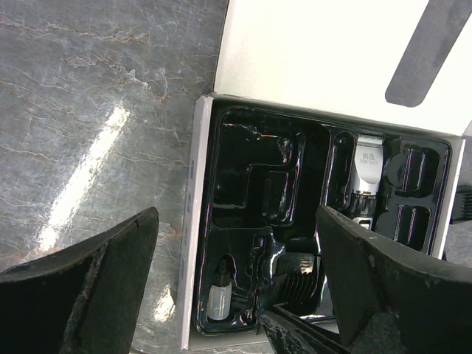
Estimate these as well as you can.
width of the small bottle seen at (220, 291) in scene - 0.018 m
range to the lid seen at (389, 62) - 0.229 m
